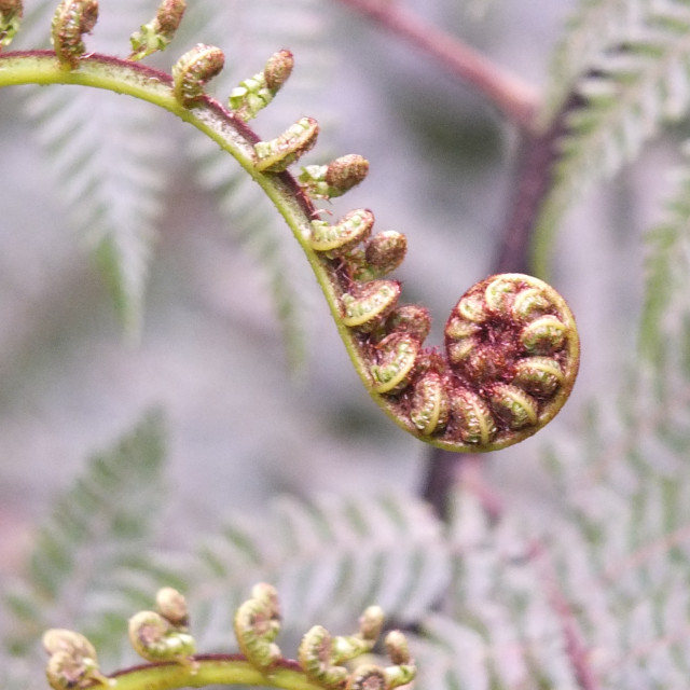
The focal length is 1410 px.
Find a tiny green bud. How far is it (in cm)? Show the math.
Pixel: (259, 626)
Edge pixels: (259, 667), (260, 583)
Span in the image = √((260 - 259)² + (667 - 583)²) = 84 px
Actual span ≈ 1.4 cm
Depth = focal length × actual span / span in the image = 1410 × 1.4 / 84 = 23.5 cm
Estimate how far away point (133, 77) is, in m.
0.215
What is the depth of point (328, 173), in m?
0.226
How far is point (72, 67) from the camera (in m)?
0.213
